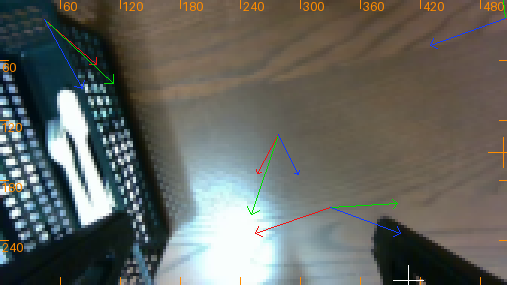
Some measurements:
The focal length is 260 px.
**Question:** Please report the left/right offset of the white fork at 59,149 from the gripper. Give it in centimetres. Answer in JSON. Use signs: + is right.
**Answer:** {"right_cm": -22.2}

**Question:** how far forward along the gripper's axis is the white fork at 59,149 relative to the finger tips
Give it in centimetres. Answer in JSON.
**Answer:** {"estimate_cm": 19.0}

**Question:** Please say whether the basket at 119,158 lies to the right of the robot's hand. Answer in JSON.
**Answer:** {"estimate": false}

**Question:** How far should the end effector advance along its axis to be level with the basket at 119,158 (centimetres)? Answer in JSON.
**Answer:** {"estimate_cm": 14.8}

